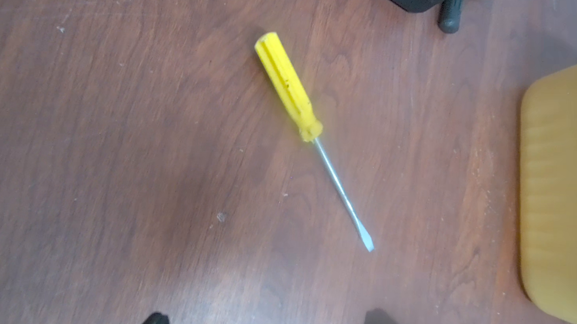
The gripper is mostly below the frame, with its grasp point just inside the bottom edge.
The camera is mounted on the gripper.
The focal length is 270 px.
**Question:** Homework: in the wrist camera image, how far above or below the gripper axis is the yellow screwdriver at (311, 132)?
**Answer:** 27mm up

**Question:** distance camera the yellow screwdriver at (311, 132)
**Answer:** 179mm

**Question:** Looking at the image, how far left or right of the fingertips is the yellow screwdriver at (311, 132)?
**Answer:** 28mm right

